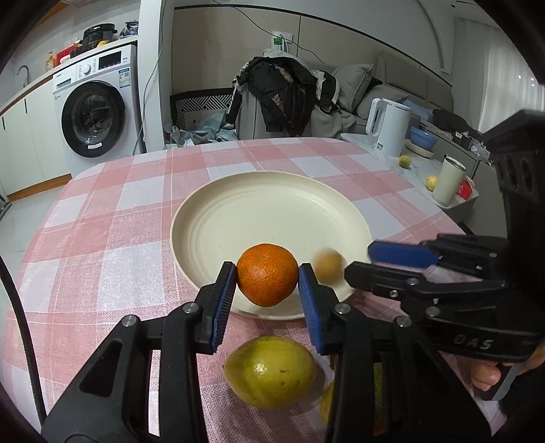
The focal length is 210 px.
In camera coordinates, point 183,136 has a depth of 48.1 inches.
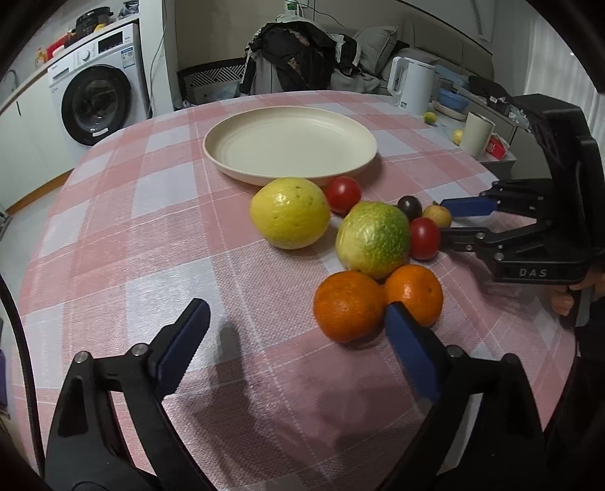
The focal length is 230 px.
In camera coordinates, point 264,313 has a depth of 5.3 inches.
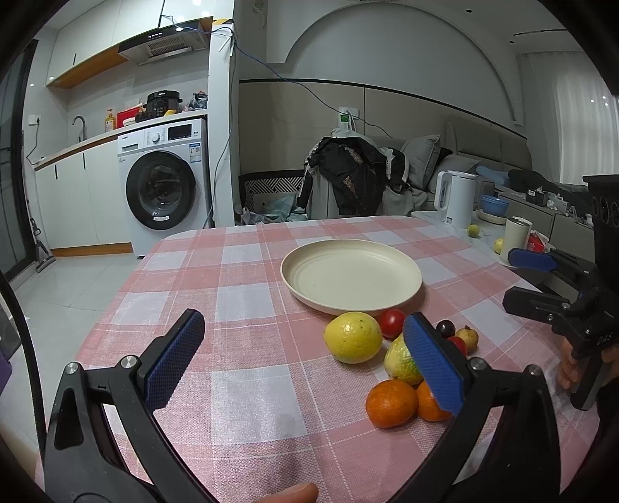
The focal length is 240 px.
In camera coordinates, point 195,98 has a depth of 44.3 inches.
